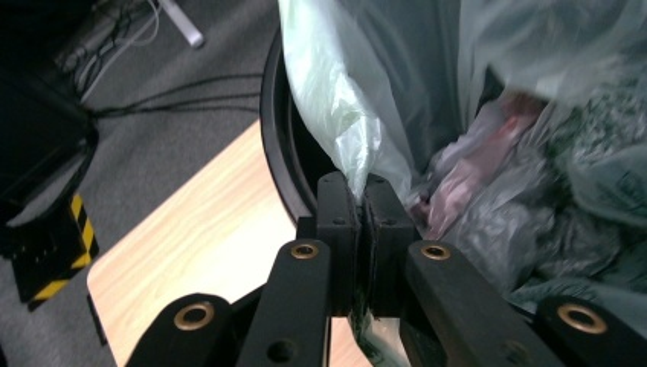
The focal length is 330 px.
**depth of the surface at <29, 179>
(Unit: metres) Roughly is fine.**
1.36 metres

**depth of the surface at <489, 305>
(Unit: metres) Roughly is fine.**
0.06 metres

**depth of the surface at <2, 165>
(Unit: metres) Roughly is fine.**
1.25 metres

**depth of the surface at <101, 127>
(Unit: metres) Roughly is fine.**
1.54 metres

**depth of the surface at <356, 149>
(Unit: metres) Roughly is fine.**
0.10 metres

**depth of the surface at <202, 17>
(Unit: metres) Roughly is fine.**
1.66 metres

